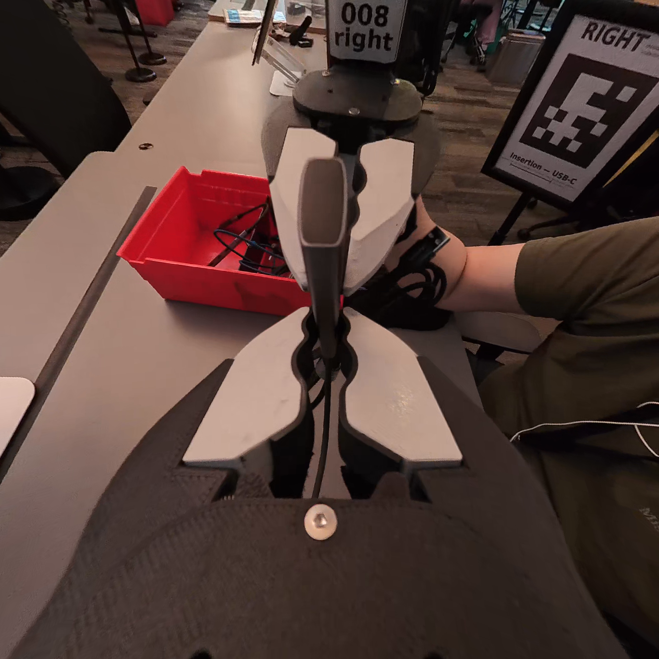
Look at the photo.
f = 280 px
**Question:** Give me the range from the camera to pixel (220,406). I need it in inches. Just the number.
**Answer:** 3.0

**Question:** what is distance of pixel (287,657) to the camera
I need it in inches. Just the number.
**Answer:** 1.4

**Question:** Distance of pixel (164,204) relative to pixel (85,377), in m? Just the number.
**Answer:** 0.269

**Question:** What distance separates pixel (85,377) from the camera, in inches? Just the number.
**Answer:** 14.3

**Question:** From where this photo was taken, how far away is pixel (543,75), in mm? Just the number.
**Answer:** 545

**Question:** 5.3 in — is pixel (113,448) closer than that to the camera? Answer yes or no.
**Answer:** no

